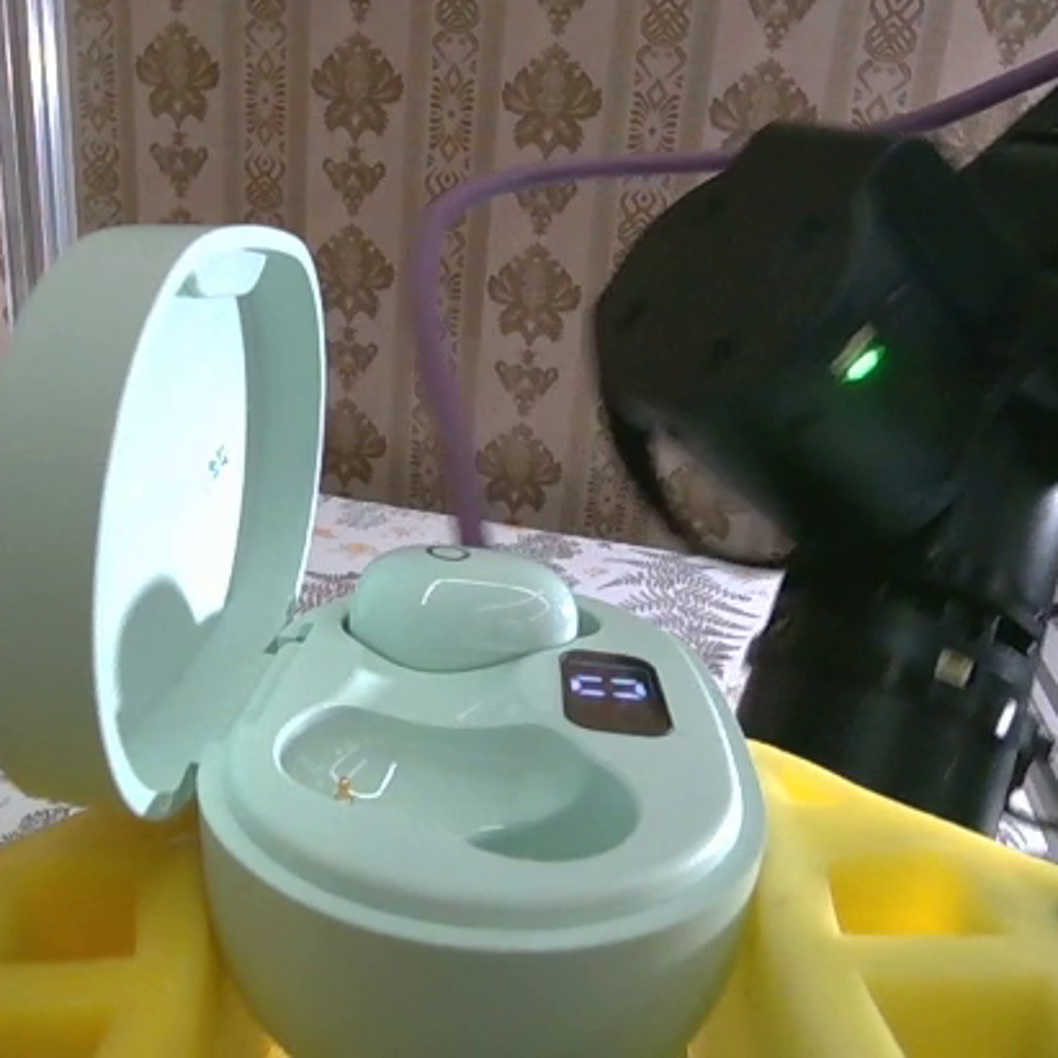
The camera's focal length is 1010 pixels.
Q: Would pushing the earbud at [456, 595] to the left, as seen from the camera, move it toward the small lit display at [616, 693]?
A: no
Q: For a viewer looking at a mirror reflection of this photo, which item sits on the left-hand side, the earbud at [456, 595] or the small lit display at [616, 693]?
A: the small lit display
